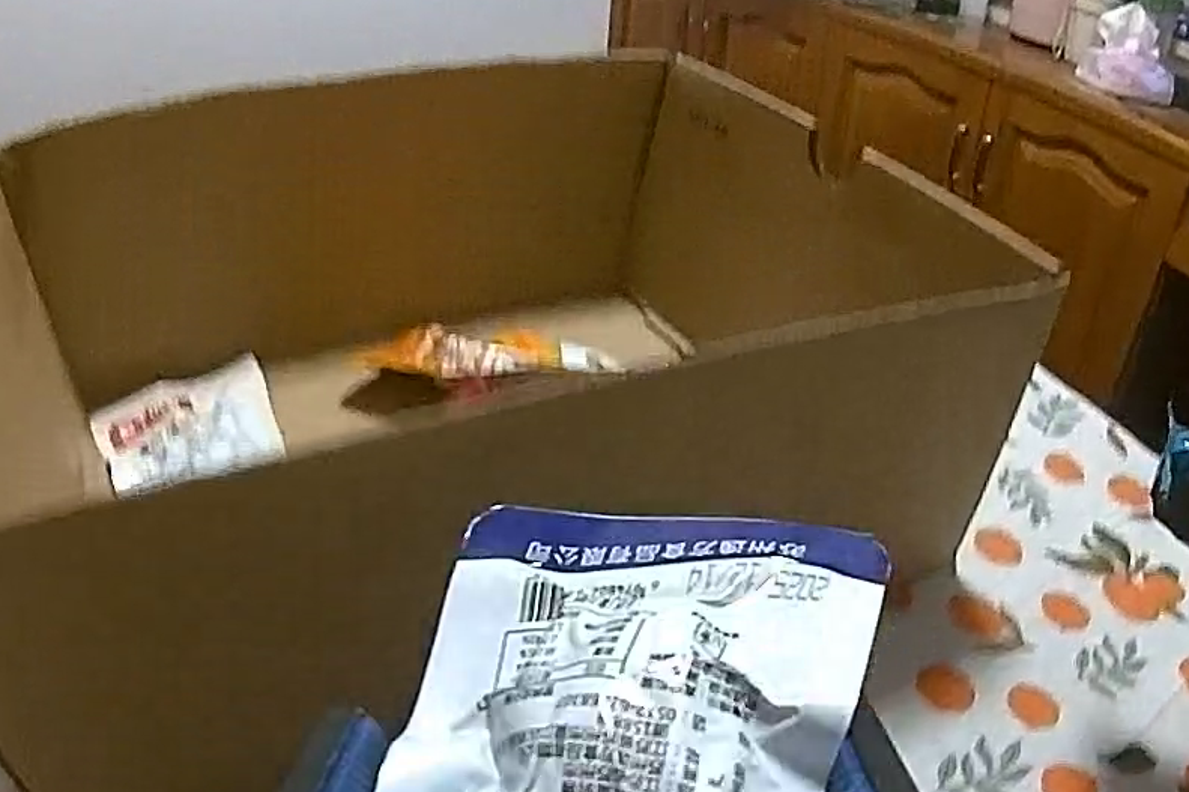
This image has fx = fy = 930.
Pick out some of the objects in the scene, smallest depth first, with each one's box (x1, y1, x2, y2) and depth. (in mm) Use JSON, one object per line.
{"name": "orange snack packet", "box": [358, 323, 619, 386], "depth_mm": 366}
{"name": "wooden cabinet", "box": [819, 18, 994, 194], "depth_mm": 1473}

